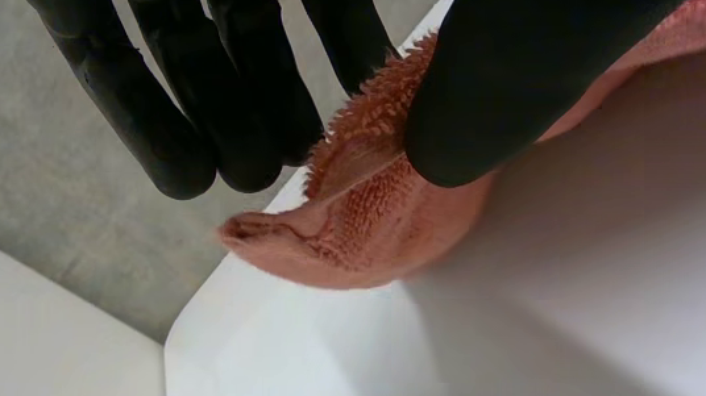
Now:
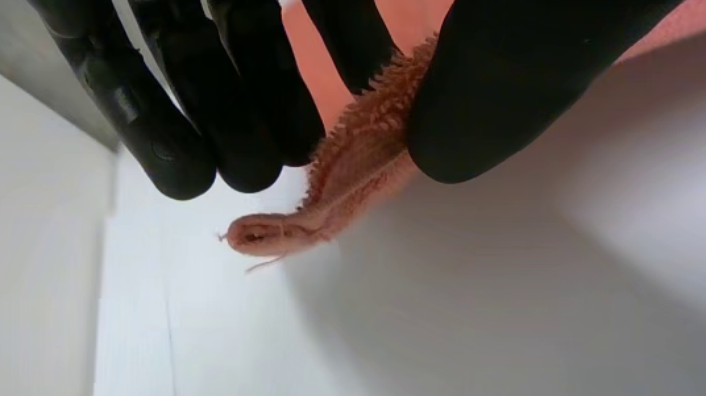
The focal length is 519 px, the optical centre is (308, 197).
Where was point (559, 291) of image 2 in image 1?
out of view
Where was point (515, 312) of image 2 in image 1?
out of view
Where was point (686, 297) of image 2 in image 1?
out of view
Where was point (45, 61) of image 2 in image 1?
[95, 264]
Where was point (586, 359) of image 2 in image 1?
out of view
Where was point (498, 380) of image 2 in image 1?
out of view
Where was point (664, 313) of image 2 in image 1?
out of view
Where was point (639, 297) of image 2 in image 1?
out of view
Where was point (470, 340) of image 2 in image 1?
out of view
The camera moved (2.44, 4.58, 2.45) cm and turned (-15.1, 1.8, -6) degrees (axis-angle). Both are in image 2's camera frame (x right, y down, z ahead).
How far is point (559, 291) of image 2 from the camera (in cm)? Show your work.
In image 1: out of view, so can't triangulate
Estimated depth ≈ 15.4 cm
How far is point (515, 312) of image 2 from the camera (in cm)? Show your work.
In image 1: out of view, so can't triangulate
Estimated depth ≈ 15.9 cm
